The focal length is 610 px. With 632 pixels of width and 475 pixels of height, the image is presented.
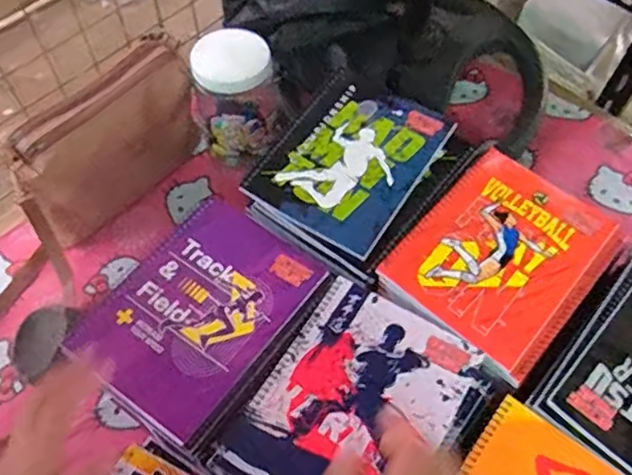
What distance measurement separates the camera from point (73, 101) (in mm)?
691

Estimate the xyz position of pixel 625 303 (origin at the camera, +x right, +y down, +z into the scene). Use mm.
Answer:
(277, 59, 541)

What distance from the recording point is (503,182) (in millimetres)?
616

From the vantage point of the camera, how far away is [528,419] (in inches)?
19.33

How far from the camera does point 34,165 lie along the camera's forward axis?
655mm

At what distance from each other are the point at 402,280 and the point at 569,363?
0.522 ft

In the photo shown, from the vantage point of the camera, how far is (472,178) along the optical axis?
2.024ft

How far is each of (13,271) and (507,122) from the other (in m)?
0.699

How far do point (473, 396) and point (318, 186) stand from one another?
0.821ft

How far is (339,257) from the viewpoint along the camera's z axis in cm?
57.9

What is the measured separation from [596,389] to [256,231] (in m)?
0.333

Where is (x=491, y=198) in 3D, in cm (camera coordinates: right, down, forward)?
(17.5, -3.8, 60.6)

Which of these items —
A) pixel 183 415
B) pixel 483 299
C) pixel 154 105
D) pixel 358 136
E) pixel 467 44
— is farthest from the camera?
pixel 467 44

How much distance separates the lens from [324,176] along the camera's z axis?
62.1cm

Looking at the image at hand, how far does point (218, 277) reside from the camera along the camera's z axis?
1.858ft

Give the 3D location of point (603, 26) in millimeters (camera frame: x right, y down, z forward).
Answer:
(472, -345, 1000)

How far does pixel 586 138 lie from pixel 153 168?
59.8 cm

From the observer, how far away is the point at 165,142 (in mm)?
782

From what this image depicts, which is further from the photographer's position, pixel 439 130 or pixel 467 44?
pixel 467 44

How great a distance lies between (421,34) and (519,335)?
46.1cm

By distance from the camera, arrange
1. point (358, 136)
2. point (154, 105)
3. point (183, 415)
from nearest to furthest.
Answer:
point (183, 415)
point (358, 136)
point (154, 105)

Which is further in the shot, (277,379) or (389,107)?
(389,107)

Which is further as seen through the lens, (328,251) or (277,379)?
(328,251)
